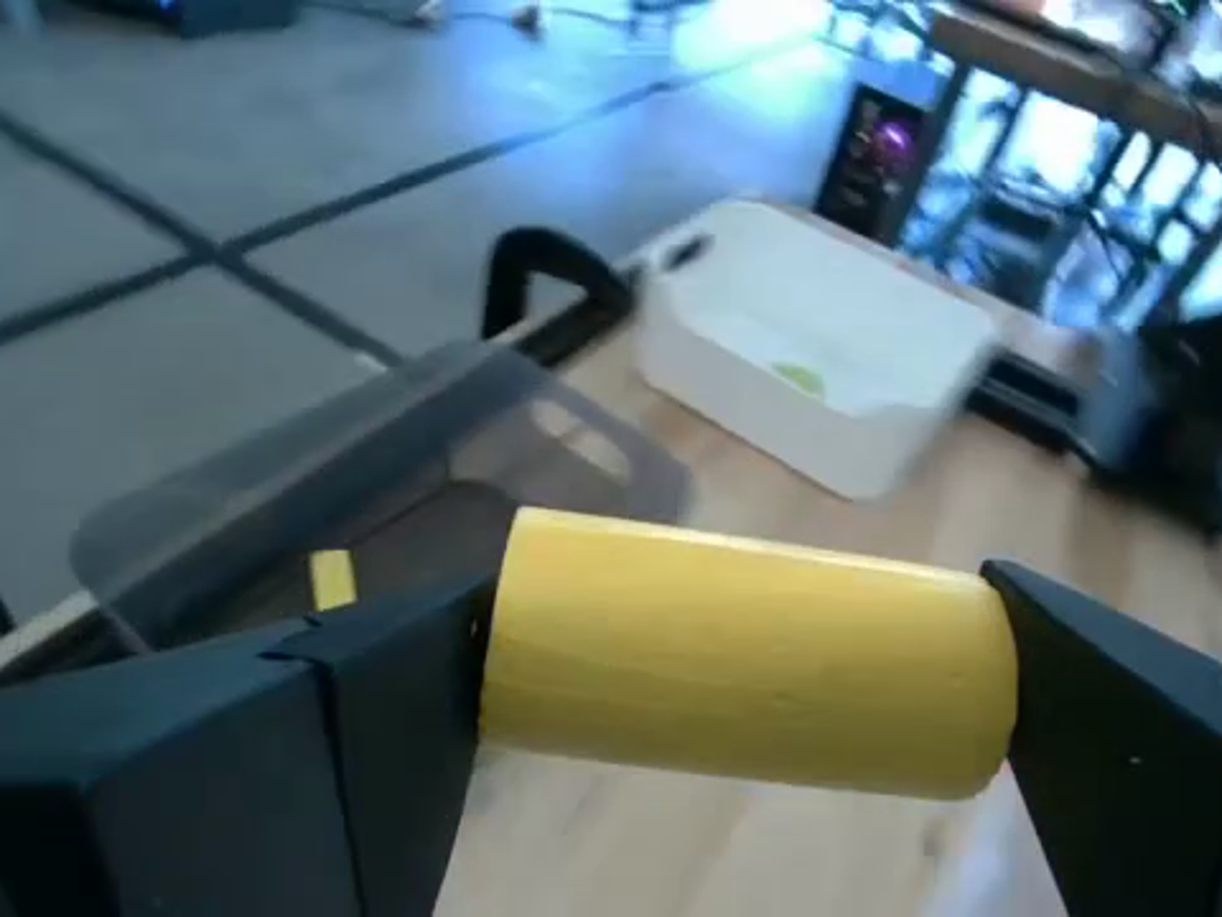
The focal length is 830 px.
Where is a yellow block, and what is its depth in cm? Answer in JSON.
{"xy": [709, 653], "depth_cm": 9.2}
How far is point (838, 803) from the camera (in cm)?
34.4
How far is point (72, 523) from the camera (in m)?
1.348
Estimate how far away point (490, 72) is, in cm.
317.6
